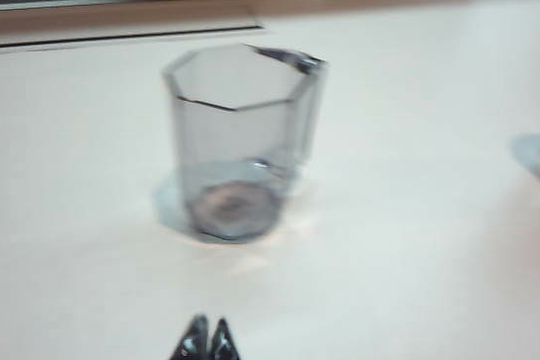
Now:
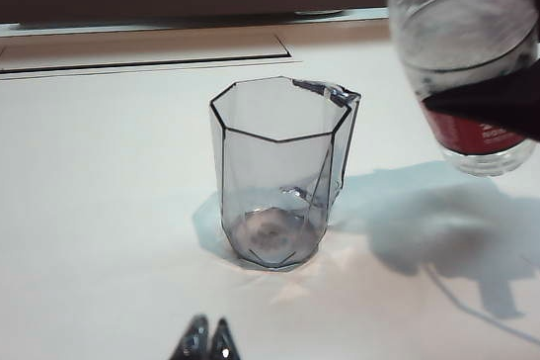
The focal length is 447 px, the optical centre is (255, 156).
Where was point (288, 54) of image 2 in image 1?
[258, 26]
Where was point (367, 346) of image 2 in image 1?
[328, 317]
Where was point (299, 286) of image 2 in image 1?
[262, 259]
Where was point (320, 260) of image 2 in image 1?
[280, 230]
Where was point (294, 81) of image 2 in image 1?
[259, 49]
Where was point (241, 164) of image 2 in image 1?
[198, 135]
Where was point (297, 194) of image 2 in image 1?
[259, 165]
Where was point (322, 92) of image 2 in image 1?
[285, 60]
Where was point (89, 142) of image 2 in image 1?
[47, 116]
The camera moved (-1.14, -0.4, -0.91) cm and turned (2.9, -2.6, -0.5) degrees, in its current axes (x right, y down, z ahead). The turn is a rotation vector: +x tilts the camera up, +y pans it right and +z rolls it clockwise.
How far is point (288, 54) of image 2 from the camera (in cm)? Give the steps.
Same point in image 1: (258, 26)
Lens distortion: small
Corrected for the turn = (258, 26) rotated by (-2.9, 2.6, 0.5) degrees = (279, 50)
Shift in x = 279 - 288 = -9 px, too small to triangulate
Depth by eye ≈ 61.7 cm
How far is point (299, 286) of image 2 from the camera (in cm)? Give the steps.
Same point in image 1: (262, 259)
Lens distortion: small
Corrected for the turn = (262, 259) rotated by (-2.9, 2.6, 0.5) degrees = (282, 283)
Shift in x = 282 - 299 = -17 px
Pixels from centre = 282 - 255 = 27 px
Depth = (focal length * move right - pixels from centre * move ahead) / shift = (447 * (-1.14) - 27 * (-0.91)) / (-17) = (-509.58 - (-24.57)) / (-17) = -485.01 / (-17) = 28.5 cm
